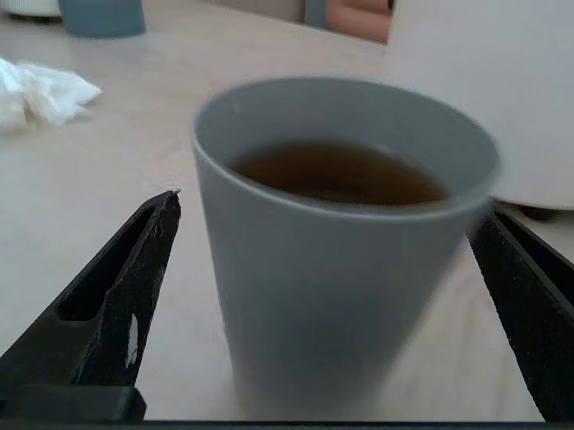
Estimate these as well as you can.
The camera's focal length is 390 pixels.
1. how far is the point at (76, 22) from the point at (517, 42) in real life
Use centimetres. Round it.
63 cm
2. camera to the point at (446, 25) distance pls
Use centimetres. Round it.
24 cm
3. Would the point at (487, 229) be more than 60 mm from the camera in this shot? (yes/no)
yes
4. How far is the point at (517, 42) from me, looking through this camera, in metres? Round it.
0.22 m
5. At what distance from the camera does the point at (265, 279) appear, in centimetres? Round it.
9 cm
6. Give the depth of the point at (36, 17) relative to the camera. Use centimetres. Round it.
70 cm
